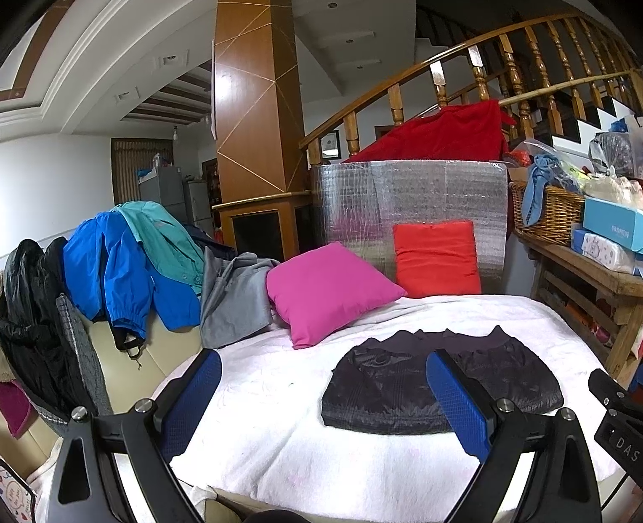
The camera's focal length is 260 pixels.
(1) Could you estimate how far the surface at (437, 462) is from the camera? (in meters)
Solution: 0.321 m
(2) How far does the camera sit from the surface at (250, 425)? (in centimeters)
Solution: 46.4 cm
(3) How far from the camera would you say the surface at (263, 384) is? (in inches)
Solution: 23.7 in
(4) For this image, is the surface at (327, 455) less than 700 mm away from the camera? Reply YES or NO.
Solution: YES
